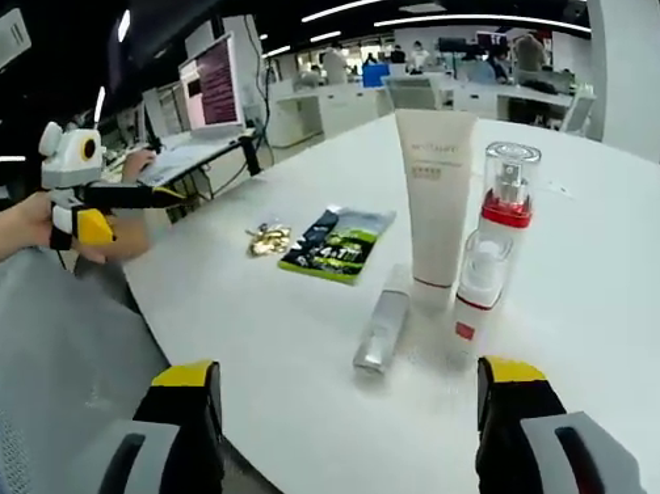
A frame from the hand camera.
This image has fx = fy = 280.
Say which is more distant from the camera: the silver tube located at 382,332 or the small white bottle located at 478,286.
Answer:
The silver tube.
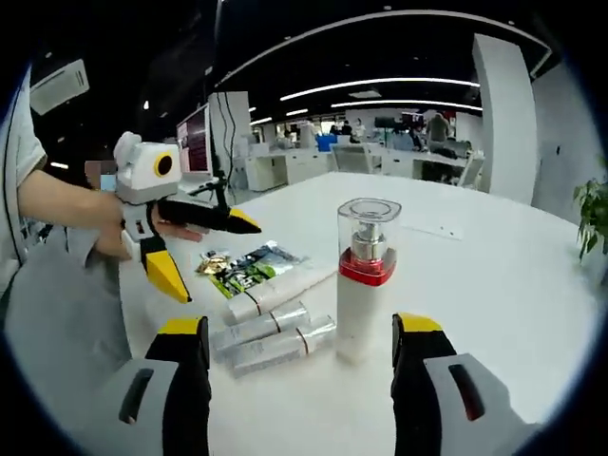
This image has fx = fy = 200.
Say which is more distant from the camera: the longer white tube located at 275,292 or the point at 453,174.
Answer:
The point at 453,174.
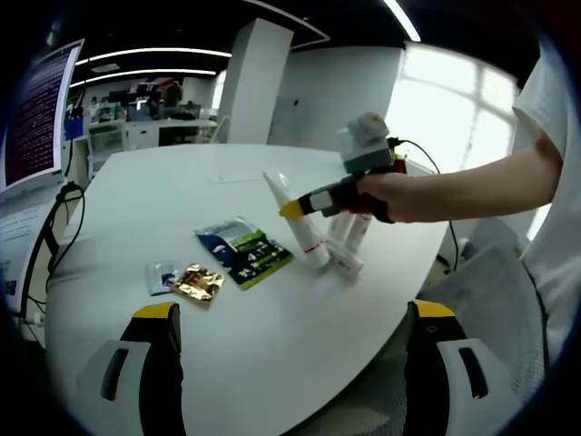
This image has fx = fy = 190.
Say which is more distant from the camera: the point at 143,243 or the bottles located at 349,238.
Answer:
The bottles located at 349,238.
